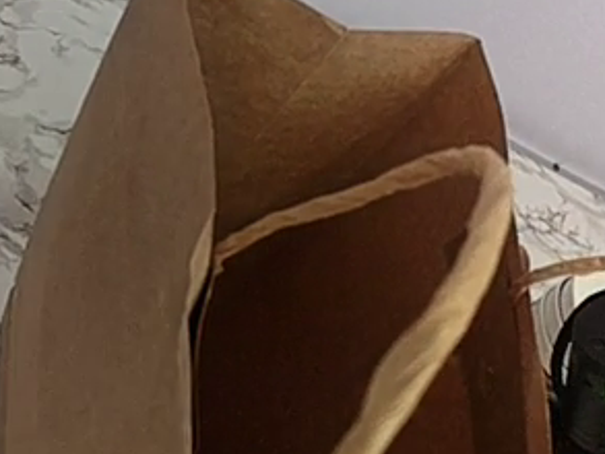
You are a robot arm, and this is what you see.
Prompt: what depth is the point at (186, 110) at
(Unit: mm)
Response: 157 mm.

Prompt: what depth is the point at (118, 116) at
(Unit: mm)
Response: 195 mm.

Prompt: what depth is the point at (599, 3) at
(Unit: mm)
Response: 665 mm.

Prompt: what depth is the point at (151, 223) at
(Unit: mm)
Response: 161 mm.

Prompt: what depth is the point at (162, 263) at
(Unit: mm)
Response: 152 mm.

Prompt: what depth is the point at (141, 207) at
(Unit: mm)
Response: 168 mm.

